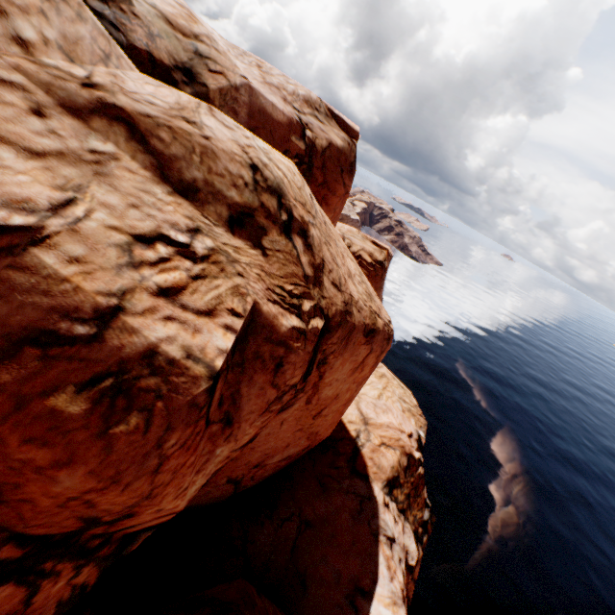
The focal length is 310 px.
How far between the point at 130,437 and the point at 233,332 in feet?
6.80

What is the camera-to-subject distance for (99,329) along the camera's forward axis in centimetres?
387

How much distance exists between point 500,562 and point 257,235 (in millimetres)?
43718

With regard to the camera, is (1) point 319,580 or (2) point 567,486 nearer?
(1) point 319,580

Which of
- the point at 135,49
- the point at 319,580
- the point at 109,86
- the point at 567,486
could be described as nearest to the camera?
the point at 109,86

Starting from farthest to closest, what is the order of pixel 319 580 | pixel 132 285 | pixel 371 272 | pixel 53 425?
1. pixel 371 272
2. pixel 319 580
3. pixel 132 285
4. pixel 53 425

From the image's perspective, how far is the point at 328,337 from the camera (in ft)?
30.5

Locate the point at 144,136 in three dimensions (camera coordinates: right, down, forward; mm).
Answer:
(-2975, -3116, 5617)

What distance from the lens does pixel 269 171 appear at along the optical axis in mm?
7785

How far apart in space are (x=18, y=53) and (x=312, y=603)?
17.8 m

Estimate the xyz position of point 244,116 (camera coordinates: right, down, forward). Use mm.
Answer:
(-2183, -6615, 10664)

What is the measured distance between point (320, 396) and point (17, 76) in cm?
1057

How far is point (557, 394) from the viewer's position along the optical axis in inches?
3044

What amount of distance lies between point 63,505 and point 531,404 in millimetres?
82961

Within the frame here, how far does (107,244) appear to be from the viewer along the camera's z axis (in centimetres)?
428

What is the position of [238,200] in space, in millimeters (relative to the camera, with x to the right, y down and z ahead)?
(-1513, -2360, 6773)

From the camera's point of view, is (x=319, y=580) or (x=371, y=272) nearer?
(x=319, y=580)

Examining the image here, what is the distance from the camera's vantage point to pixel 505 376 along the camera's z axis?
237 feet

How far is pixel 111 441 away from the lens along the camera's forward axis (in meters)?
3.73

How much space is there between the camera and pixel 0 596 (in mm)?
4367

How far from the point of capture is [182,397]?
429 centimetres

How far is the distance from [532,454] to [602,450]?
2710 cm

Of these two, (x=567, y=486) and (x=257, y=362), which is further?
(x=567, y=486)
